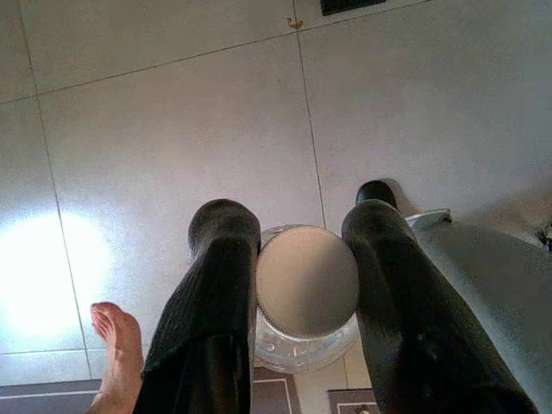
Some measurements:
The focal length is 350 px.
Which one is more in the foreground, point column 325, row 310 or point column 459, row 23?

Looks like point column 325, row 310.

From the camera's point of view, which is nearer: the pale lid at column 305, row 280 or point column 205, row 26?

Looks like the pale lid at column 305, row 280.

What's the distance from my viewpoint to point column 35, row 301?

Close to 31.3 inches.

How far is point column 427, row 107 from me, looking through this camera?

It's about 23.5 inches away.

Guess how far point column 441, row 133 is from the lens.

Approximately 23.5 inches.

